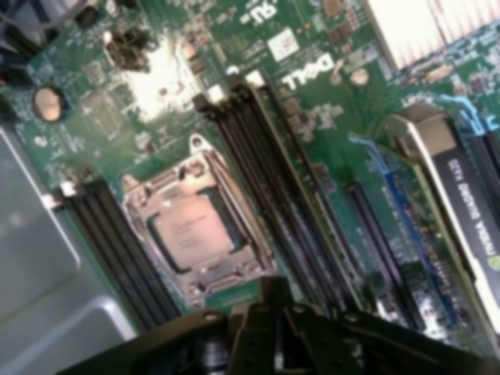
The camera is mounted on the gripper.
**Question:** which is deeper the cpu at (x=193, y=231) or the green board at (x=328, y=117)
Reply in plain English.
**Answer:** I think the cpu.

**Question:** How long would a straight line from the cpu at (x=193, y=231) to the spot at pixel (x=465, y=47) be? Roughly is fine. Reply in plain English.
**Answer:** Approximately 17 cm.

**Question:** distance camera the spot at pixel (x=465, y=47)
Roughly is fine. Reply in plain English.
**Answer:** 14 cm, roughly.

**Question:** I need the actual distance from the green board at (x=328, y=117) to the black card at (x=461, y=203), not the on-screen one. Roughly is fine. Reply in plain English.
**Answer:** Around 8 cm, point to point.

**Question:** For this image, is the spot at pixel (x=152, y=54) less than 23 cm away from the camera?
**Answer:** yes

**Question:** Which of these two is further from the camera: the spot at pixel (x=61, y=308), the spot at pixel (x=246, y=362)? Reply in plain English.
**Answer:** The farther one is the spot at pixel (x=61, y=308).

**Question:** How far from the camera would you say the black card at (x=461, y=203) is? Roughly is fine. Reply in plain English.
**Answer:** About 9 cm from the camera.

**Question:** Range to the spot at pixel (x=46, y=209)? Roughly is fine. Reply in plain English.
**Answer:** I'd say 21 cm.

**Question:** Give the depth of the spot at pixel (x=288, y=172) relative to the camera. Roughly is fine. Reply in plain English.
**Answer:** I'd estimate 17 cm.

